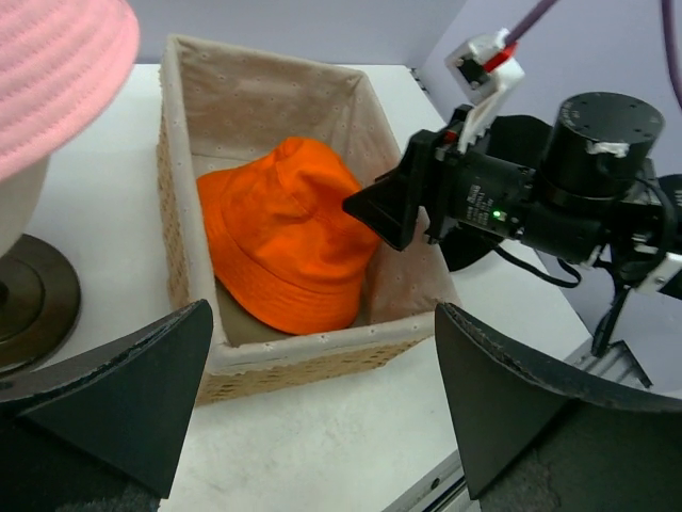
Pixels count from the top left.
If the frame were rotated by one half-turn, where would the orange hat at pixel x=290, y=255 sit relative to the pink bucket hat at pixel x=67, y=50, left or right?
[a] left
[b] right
[a] left
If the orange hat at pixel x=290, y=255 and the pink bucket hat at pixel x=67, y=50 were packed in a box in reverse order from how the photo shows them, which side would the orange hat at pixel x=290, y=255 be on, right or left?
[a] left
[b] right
[a] left
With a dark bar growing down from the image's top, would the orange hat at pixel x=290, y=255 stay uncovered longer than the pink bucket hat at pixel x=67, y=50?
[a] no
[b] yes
[b] yes
